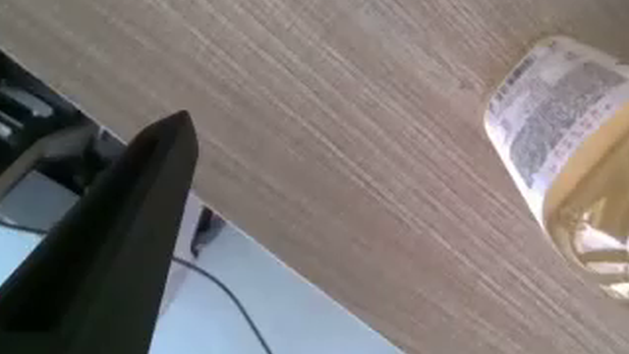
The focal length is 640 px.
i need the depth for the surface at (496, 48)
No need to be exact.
Approximately 12 in.

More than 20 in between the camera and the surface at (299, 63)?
Nope.

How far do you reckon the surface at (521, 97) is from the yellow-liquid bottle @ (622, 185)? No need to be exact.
3 in

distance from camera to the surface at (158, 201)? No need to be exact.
4 in.

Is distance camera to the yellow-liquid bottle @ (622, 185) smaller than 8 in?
Yep.

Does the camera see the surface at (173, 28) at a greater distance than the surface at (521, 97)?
Yep.

